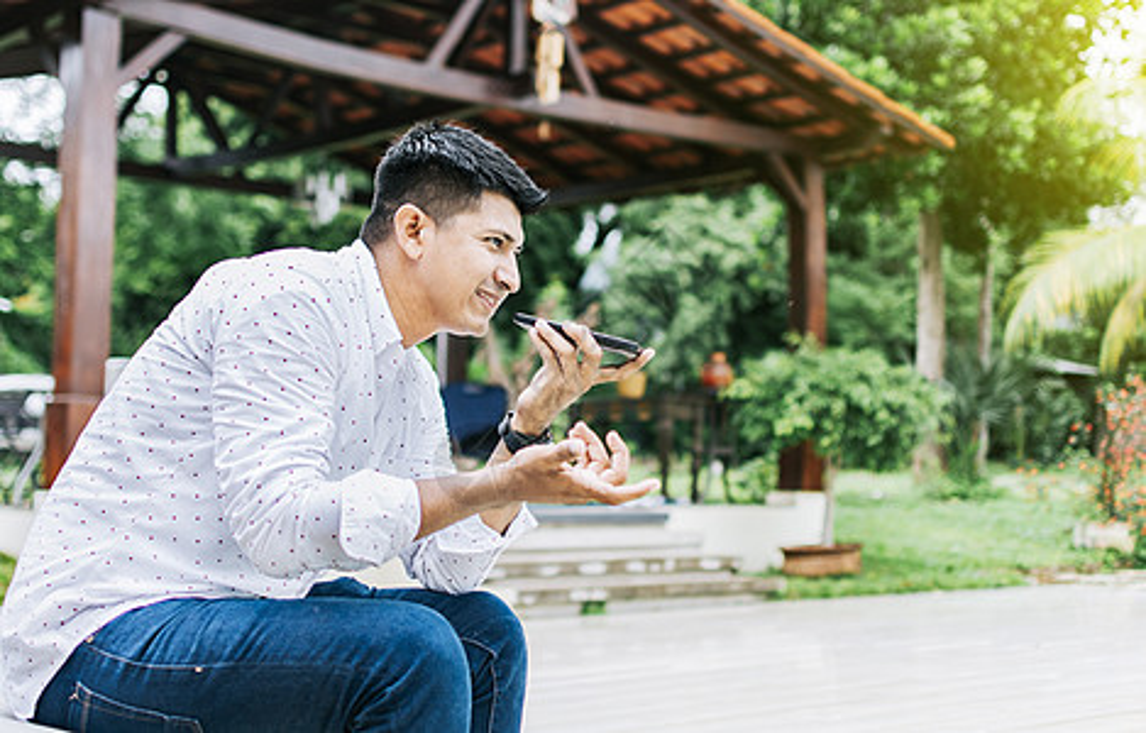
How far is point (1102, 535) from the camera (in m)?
7.973
